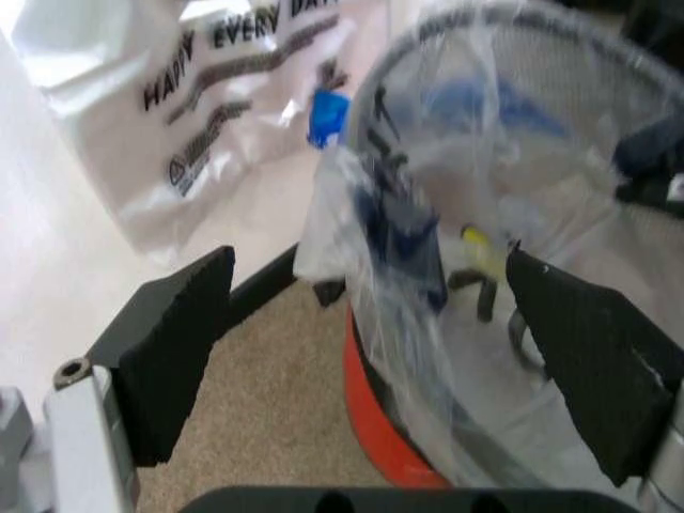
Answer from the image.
- camera-to-point at x=151, y=32 distance (mm): 262
- spatial distance the point at x=574, y=37 to the point at x=57, y=81 (mm): 341
- greater camera distance (the point at x=114, y=258, the point at x=574, y=37): point at x=114, y=258
- deeper of the point at x=254, y=46 and the point at x=658, y=220: point at x=254, y=46
- the point at x=57, y=81 distance to camera (mm): 226
